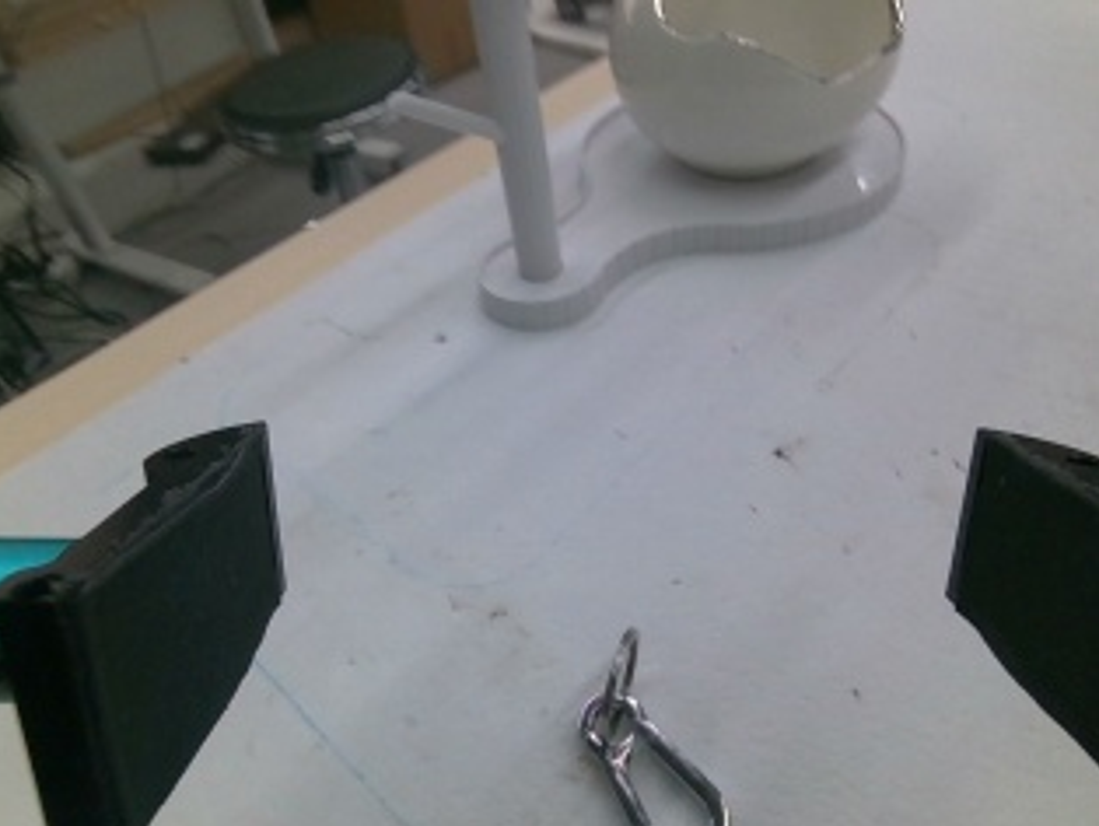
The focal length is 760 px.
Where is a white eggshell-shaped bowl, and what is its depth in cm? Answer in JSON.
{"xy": [754, 78], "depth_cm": 31.8}
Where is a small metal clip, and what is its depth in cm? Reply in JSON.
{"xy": [614, 719], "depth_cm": 21.0}
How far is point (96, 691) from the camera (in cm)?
5.7
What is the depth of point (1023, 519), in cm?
8.6
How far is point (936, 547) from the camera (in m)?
0.235
